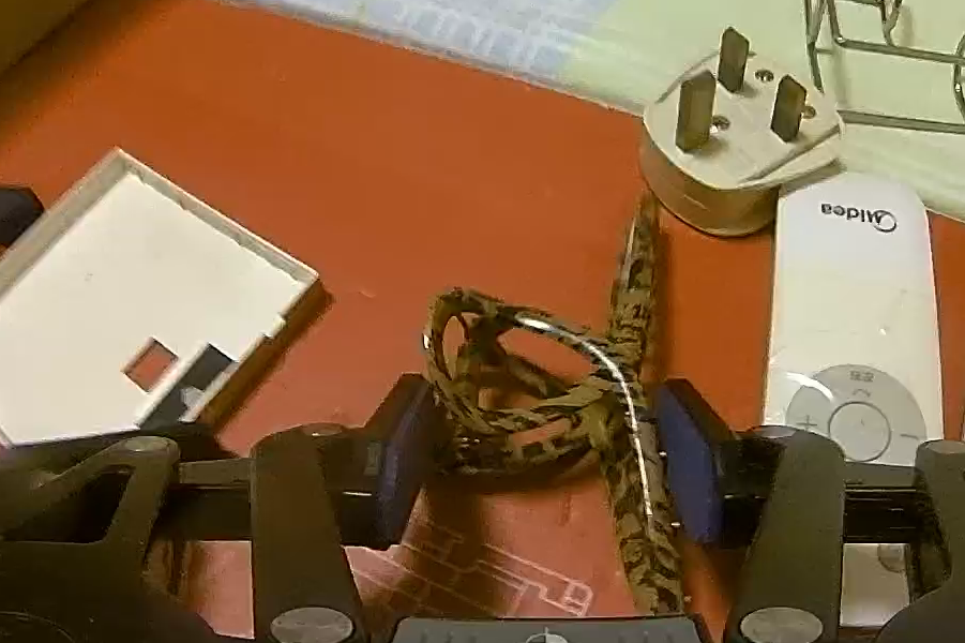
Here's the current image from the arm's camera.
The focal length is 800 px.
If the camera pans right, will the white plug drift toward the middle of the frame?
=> yes
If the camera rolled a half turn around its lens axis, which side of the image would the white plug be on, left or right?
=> left
